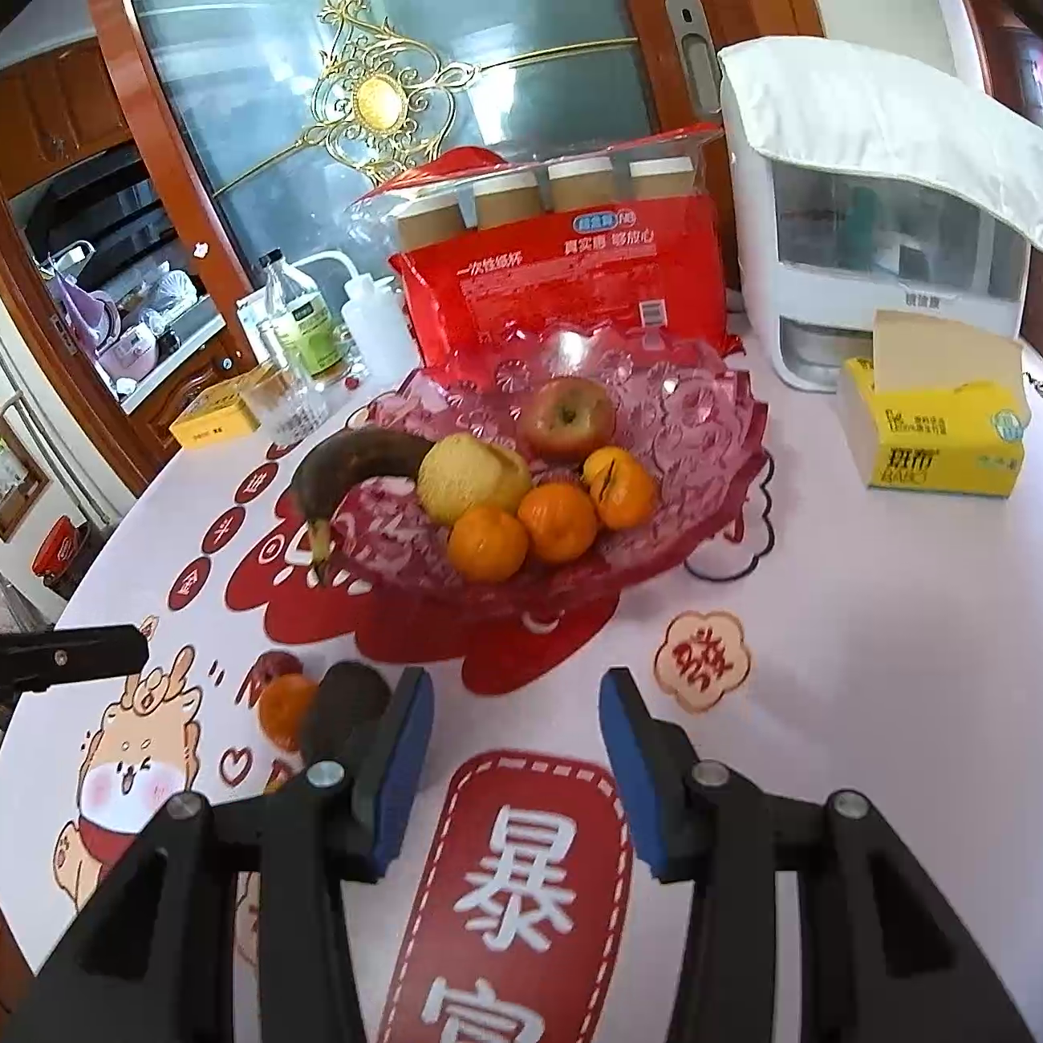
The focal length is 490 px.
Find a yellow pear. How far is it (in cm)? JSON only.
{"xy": [468, 476], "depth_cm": 26.6}
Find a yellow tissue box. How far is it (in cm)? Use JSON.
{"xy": [931, 434], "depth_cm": 21.8}
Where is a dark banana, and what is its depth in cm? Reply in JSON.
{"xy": [352, 462], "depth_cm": 27.8}
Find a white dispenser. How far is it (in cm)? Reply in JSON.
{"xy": [874, 241], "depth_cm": 22.3}
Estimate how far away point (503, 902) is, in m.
0.179
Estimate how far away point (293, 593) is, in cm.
34.2
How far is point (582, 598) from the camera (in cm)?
19.7
